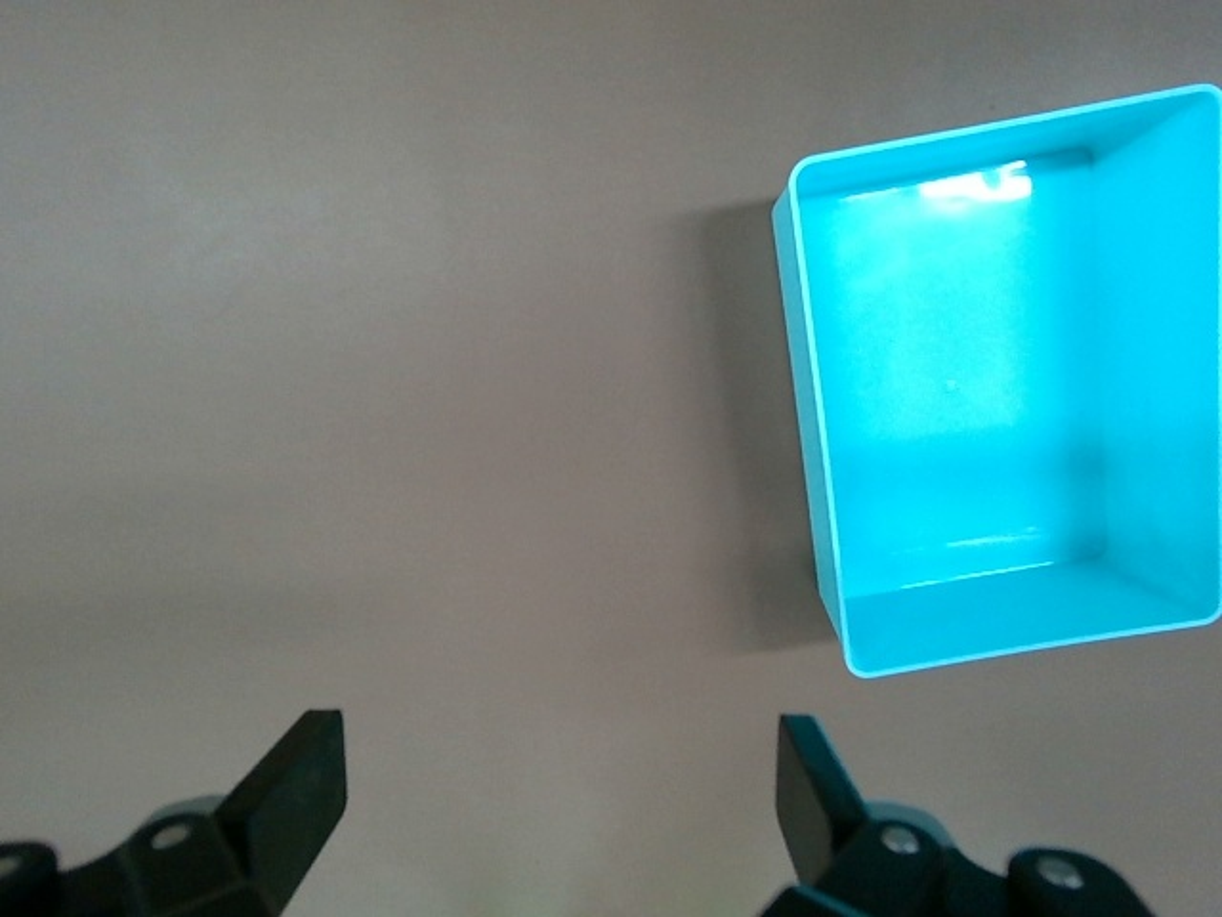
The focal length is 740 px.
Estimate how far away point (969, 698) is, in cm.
58.6
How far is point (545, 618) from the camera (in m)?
0.575
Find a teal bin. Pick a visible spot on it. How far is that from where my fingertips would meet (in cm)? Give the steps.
Where the fingertips would meet: at (566, 730), depth ≈ 16.4 cm
Teal bin: at (999, 287), depth ≈ 52.0 cm
Ahead = object depth - fingertip depth = 52.0 - 16.4 = 35.6 cm
Right of the fingertips ≈ 28.3 cm
Down from the fingertips ≈ -18.3 cm
Distance = √(ahead² + right² + down²) = √(35.6² + 28.3² + (-18.3)²) = 49.0 cm
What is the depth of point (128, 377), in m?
0.539
